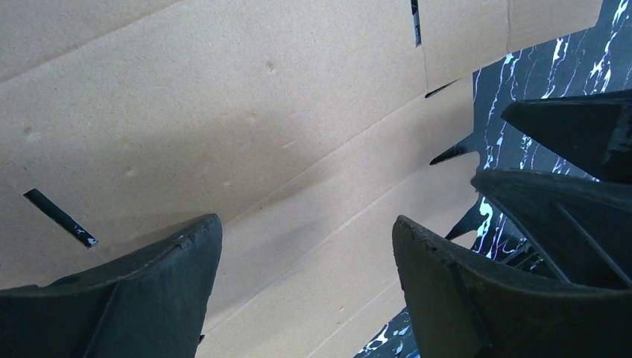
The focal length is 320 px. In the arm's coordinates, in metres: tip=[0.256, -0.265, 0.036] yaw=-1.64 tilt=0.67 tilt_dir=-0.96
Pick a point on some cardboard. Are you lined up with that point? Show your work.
Cardboard: pixel (240, 110)
Going straight down, the gripper lands at: (283, 200)
Error right in the image ≈ -0.017 m
Error up in the image ≈ 0.049 m
Image right, in the arm's axes = (cos(yaw), sin(yaw)) = (cos(-1.64), sin(-1.64)) = (-0.069, -0.998)
Image up, in the arm's axes = (-sin(yaw), cos(yaw)) = (0.998, -0.069)
Move = error right × image right + error up × image up = -0.017 × (-0.069, -0.998) + 0.049 × (0.998, -0.069) = (0.050, 0.014) m
New position = tip + move = (0.256, -0.265) + (0.050, 0.014) = (0.306, -0.251) m
Distance to move = √(0.050² + 0.014²) = 0.052 m
Lined up (within 0.02 m)? 0.052 ≥ 0.02, so no
